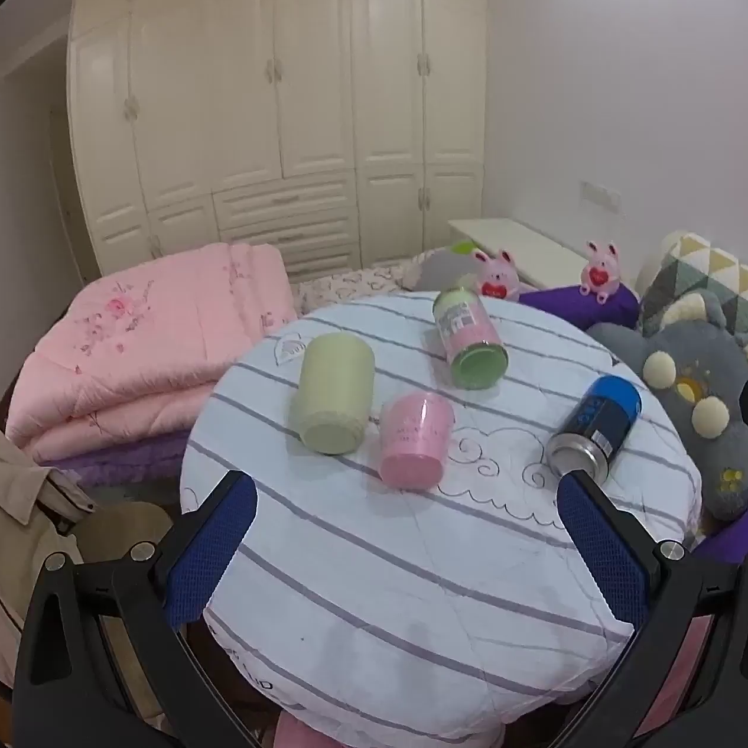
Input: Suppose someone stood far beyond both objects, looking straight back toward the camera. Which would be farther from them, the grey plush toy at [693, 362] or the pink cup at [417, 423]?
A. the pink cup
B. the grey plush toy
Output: A. the pink cup
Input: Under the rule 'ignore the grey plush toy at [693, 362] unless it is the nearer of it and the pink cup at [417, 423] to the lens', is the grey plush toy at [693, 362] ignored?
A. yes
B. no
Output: A. yes
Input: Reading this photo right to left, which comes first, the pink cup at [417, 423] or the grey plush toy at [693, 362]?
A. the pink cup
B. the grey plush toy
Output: B. the grey plush toy
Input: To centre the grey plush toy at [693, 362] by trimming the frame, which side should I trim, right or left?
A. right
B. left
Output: B. left
